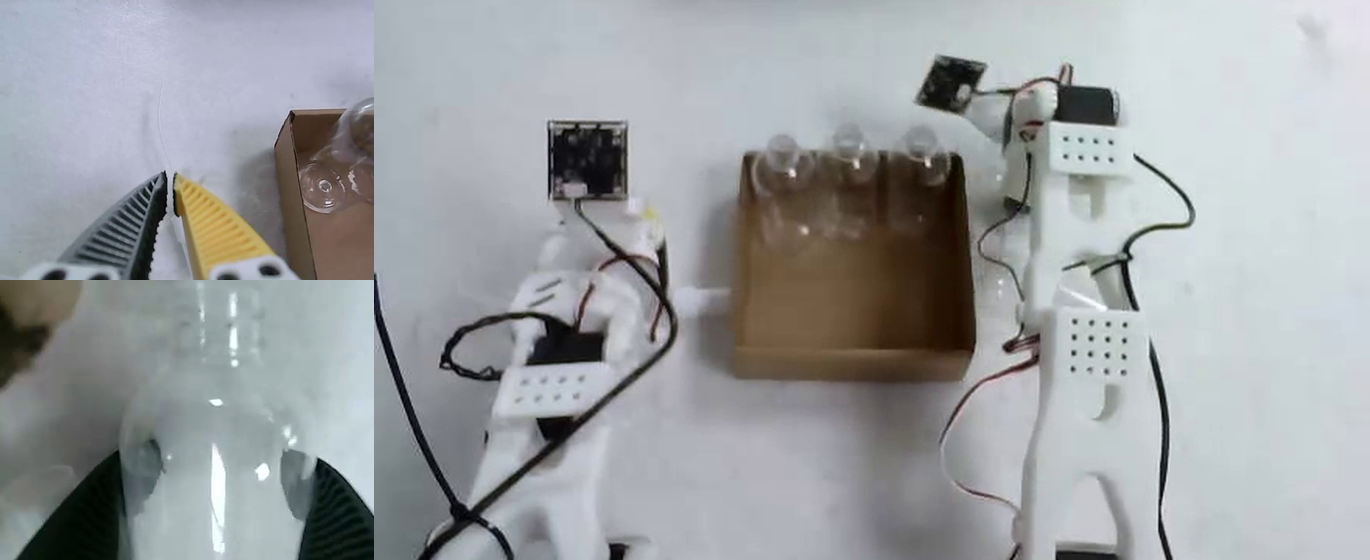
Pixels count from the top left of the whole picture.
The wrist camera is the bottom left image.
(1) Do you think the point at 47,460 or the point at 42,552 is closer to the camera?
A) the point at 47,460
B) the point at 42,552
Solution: B) the point at 42,552
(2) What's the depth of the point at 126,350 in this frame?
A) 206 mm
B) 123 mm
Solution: B) 123 mm
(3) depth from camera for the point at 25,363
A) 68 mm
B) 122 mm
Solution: B) 122 mm
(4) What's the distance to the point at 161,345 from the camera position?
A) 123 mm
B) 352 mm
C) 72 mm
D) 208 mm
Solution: A) 123 mm
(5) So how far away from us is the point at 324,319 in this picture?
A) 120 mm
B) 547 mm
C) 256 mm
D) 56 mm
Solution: A) 120 mm
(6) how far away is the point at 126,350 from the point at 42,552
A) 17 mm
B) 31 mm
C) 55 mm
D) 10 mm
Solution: C) 55 mm
